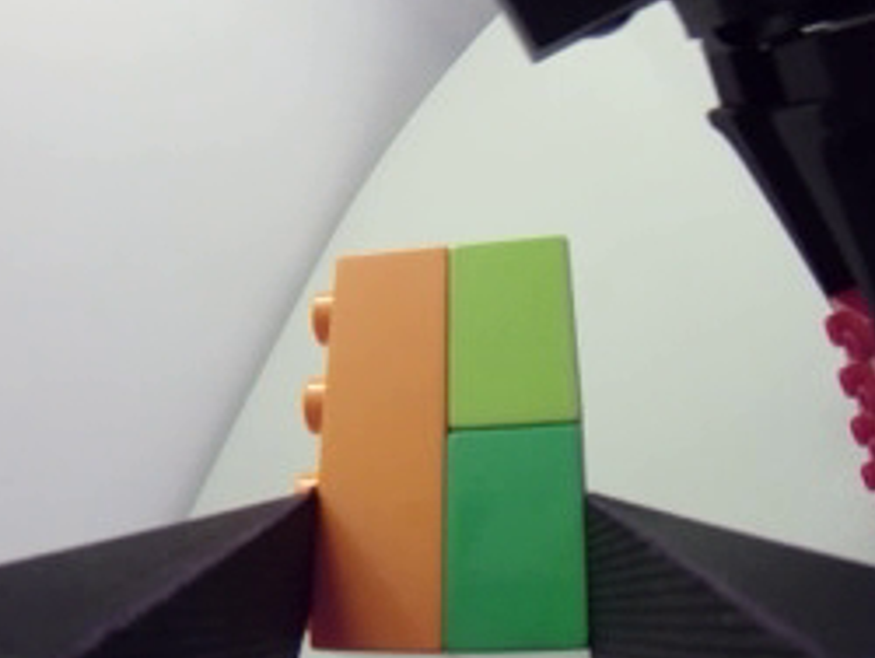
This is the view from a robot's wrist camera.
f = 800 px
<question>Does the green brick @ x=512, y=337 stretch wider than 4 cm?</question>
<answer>no</answer>
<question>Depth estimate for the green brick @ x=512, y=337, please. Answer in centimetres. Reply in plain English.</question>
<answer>The distance between the lens and the green brick @ x=512, y=337 is 11.2 cm.</answer>
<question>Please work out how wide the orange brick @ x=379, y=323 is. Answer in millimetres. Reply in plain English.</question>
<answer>The width across the orange brick @ x=379, y=323 works out to 17 mm.</answer>
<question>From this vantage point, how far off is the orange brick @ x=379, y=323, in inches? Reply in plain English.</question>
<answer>From the viewpoint of this photo, the orange brick @ x=379, y=323 is 4.6 in away.</answer>
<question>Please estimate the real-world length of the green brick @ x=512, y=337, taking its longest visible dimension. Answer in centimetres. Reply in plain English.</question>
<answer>The physical length of the green brick @ x=512, y=337 comes to roughly 2.7 cm.</answer>
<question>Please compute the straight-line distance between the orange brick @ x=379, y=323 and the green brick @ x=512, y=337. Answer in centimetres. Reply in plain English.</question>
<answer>The distance separating the orange brick @ x=379, y=323 and the green brick @ x=512, y=337 is roughly 2.0 cm.</answer>
